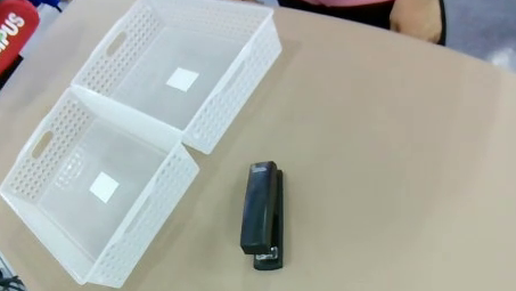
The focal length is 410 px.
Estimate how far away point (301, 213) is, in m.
0.457
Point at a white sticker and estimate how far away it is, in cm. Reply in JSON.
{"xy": [183, 78], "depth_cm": 63.2}
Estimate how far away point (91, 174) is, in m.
0.642
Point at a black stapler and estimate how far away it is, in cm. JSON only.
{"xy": [262, 231], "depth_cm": 41.1}
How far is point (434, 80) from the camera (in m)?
0.438
